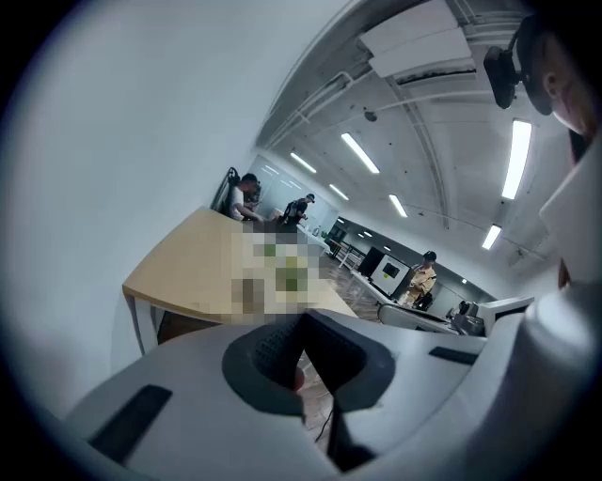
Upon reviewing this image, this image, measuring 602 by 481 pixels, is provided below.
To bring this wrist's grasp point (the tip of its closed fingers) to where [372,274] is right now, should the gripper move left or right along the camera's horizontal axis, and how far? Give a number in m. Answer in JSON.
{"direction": "right", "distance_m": 0.975}

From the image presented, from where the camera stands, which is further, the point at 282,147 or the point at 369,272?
the point at 282,147

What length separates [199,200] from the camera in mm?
918

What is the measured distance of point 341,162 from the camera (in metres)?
4.391

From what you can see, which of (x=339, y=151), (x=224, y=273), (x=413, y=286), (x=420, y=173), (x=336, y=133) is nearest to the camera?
(x=224, y=273)

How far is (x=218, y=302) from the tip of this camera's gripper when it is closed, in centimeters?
39.8

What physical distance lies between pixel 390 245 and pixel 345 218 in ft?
6.613

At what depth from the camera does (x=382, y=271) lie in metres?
1.773

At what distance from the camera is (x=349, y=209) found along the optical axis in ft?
18.417

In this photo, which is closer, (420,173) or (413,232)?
(420,173)

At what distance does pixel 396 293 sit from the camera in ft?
5.041

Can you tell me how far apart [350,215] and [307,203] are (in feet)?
9.467

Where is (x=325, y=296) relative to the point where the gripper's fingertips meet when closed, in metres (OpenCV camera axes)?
(0.124, 0.299, 0.701)

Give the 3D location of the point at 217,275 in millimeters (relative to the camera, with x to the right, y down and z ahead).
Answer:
(-320, 142, 474)

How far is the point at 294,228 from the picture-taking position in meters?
3.398

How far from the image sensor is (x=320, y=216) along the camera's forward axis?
5.499 metres

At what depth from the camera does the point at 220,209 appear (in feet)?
6.040

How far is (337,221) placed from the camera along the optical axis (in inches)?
218.39

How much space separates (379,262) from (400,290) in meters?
0.550

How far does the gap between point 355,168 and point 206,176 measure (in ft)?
15.048

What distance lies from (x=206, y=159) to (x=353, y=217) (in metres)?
5.579

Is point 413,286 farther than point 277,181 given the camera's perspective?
No

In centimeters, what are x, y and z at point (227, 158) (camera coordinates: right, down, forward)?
(-72.7, -75.7, 115.5)

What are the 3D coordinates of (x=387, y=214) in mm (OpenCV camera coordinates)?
(3104, -864, 4845)

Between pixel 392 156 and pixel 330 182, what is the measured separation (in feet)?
9.306

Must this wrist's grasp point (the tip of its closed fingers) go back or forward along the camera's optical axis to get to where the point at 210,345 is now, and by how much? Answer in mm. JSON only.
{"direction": "back", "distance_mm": 56}

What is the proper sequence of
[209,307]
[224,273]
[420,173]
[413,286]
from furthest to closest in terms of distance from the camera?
[420,173] > [413,286] > [224,273] > [209,307]
